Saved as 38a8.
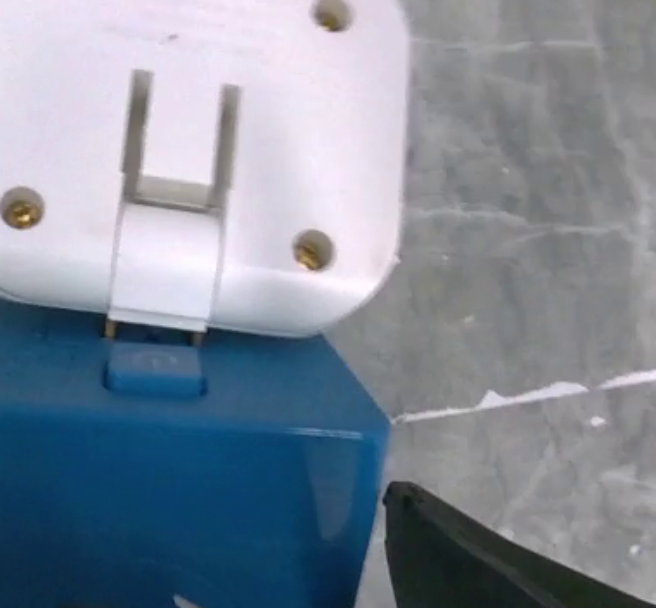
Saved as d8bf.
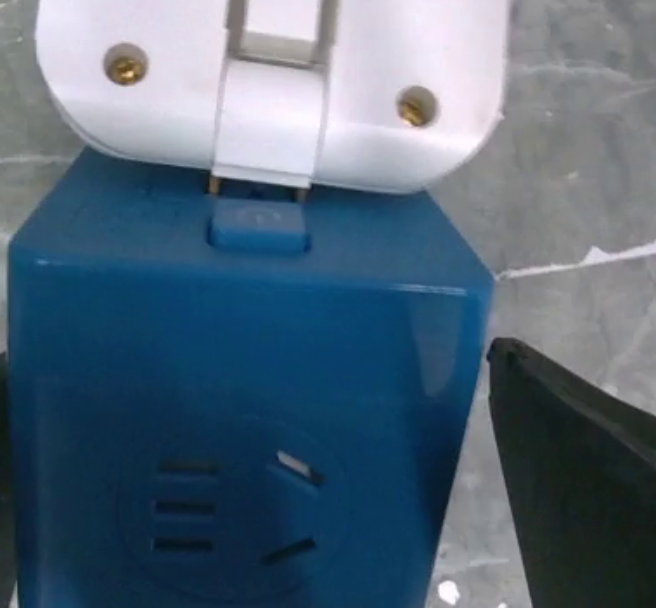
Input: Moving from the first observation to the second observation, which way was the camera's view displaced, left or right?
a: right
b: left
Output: b
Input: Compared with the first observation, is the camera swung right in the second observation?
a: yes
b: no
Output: b
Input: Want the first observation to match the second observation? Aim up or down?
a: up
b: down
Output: b
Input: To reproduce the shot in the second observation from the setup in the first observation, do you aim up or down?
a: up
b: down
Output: b
